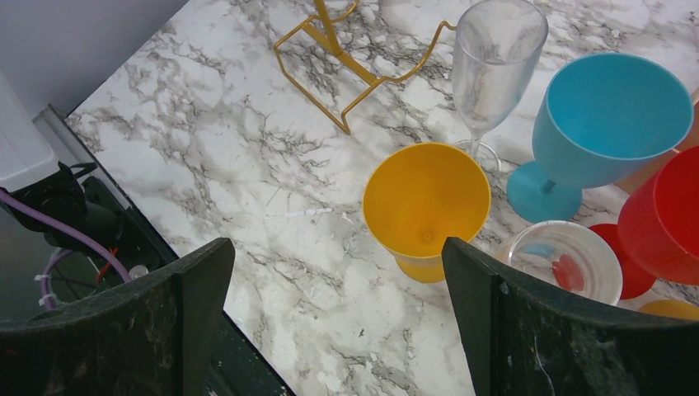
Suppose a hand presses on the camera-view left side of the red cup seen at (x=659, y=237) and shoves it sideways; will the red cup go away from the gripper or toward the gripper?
away from the gripper
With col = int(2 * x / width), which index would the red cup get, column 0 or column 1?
column 1
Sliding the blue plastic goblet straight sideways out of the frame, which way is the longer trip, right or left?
left
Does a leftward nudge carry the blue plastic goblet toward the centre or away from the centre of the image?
toward the centre
